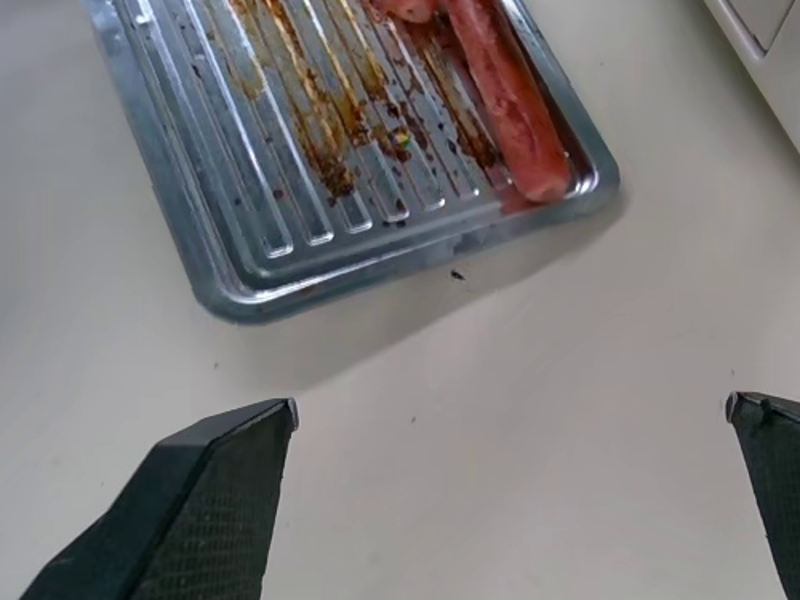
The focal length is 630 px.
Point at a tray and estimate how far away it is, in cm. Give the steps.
Pixel: (292, 173)
Endpoints: (144, 160), (537, 29)
Apparent size = √((537 − 144)² + (160 − 29)²) = 414 px
Real size ≈ 14.7 cm
Distance = focal length × real size ÷ apparent size = 630 × 14.7 ÷ 414 = 22.4 cm
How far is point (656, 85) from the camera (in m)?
0.264
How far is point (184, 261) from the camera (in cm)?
18.6
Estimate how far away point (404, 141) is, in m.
0.223
